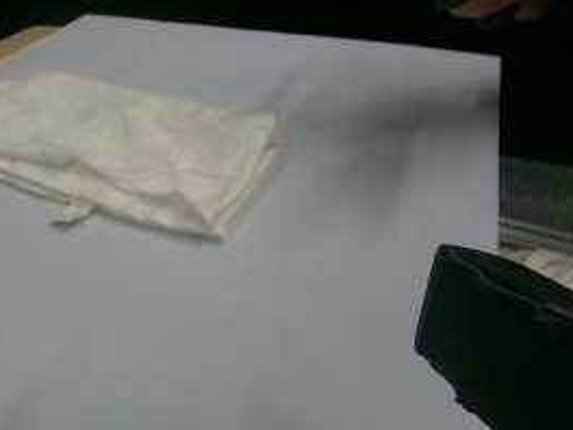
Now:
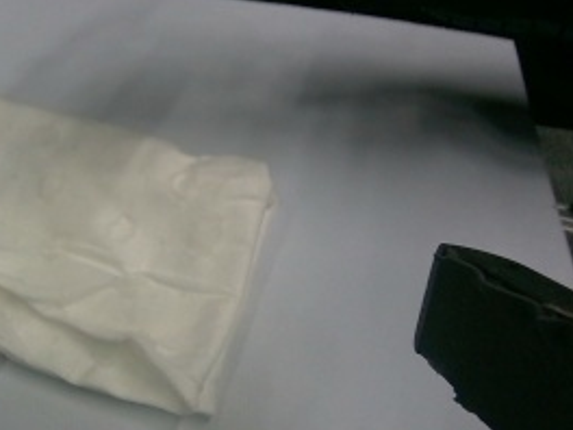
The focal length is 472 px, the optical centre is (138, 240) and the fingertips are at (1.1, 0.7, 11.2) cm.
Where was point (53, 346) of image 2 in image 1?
[128, 203]
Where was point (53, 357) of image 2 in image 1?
[127, 208]
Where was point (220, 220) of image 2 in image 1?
[238, 141]
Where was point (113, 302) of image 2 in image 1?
[167, 183]
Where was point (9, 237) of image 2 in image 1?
[104, 152]
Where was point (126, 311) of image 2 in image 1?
[174, 187]
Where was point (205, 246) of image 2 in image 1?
[227, 155]
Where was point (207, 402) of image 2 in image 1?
[220, 229]
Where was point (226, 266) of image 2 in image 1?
[240, 164]
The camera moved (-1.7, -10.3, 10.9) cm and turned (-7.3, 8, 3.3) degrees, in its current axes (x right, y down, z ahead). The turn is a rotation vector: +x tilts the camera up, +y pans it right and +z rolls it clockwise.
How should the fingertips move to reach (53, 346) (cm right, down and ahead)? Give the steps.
In image 1: (128, 203)
Lens distortion: small
Without the rotation = (128, 203) rotated by (7.3, -8, -3.3) degrees = (57, 143)
Shift in y = 143 − 346 = -203 px
Pixels from centre = 143 − 240 = -97 px
Depth = (focal length × move down − pixels from centre × move ahead) / shift = (472 × (-10.3) − (-97) × 10.9) / (-203) = (-4861.6 − (-1057.3)) / (-203) = -3804.3 / (-203) = 18.7 cm
Right of the camera = (x − centre x) × depth / focal length = (53 − 138) × 18.7 / 472 = -3.4 cm
Down from the camera = (y − centre y) × depth / focal length = (346 − 240) × 18.7 / 472 = 4.2 cm
From the fingertips = (right, down, depth) − fingertips = (-3.4, 4.2, 18.7) − (1.1, 0.7, 11.2) = (-4.5, 3.5, 7.5) cm
Would the fingertips close on that exact spot? no
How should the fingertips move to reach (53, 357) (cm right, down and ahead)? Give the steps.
In image 1: (127, 208)
Lens distortion: small
Without the rotation = (127, 208) rotated by (7.3, -8, -3.3) degrees = (56, 148)
Shift in y = 148 − 357 = -209 px
Pixels from centre = 148 − 240 = -92 px
Depth = (focal length × move down − pixels from centre × move ahead) / shift = (472 × (-10.3) − (-92) × 10.9) / (-209) = (-4861.6 − (-1002.8)) / (-209) = -3858.8 / (-209) = 18.5 cm
Right of the camera = (x − centre x) × depth / focal length = (53 − 138) × 18.5 / 472 = -3.3 cm
Down from the camera = (y − centre y) × depth / focal length = (357 − 240) × 18.5 / 472 = 4.6 cm
From the fingertips = (right, down, depth) − fingertips = (-3.3, 4.6, 18.5) − (1.1, 0.7, 11.2) = (-4.4, 3.9, 7.3) cm
Would the fingertips close on that exact spot? no
